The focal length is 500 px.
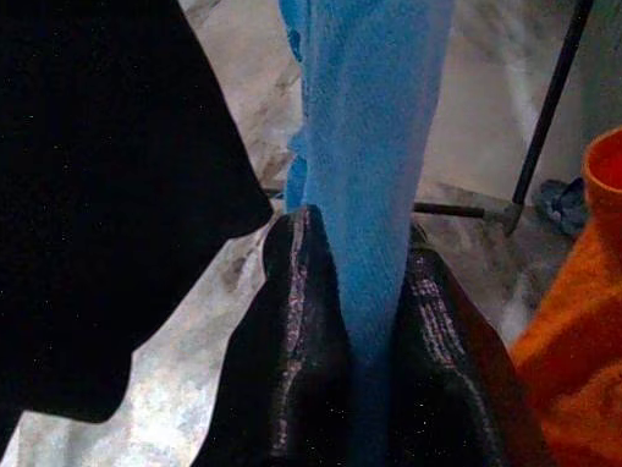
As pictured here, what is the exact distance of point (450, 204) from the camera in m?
0.823

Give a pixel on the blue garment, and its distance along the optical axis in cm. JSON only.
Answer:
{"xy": [374, 124], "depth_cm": 6.1}

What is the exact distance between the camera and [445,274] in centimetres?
6.9

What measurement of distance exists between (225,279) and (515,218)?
1.582ft

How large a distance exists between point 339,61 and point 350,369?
0.039m

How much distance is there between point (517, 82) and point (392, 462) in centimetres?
96.5

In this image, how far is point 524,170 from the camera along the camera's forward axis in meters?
0.727

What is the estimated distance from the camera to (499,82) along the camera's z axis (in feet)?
2.978

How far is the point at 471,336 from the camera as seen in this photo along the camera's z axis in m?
0.062

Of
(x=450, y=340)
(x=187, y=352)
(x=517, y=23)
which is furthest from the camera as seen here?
(x=517, y=23)

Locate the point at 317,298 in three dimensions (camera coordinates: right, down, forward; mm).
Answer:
(1, 8, 63)

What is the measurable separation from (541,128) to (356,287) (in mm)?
694

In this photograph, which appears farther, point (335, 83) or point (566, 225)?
point (566, 225)

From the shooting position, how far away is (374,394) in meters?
0.065

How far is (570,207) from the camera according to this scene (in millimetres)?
787

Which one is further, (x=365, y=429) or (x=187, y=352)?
(x=187, y=352)

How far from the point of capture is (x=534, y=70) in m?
0.912

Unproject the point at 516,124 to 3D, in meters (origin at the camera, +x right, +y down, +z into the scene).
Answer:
(0.360, -0.192, 0.872)
